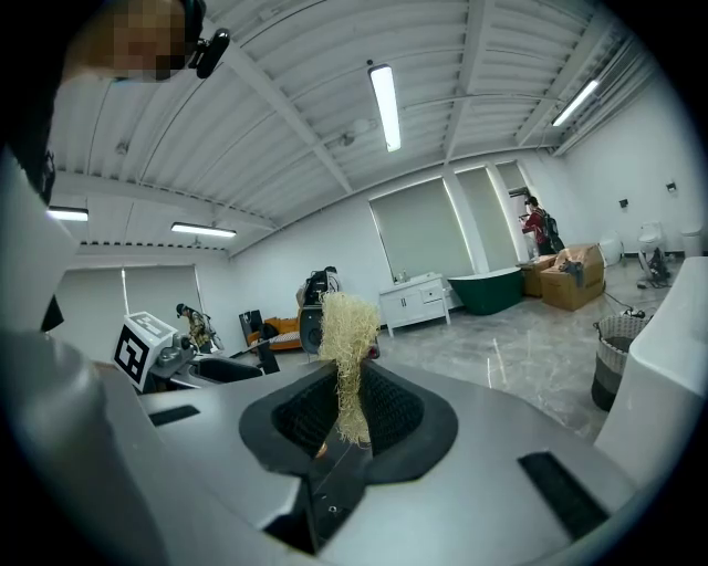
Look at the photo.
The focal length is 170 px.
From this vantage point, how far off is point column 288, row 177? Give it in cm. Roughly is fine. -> around 232 cm
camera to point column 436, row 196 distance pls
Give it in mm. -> around 2853 mm
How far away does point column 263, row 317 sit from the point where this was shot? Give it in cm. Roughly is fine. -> around 399 cm
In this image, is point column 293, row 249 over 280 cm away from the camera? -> yes
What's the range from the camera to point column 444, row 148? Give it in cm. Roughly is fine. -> around 230 cm
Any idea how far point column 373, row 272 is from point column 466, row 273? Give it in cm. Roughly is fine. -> around 178 cm
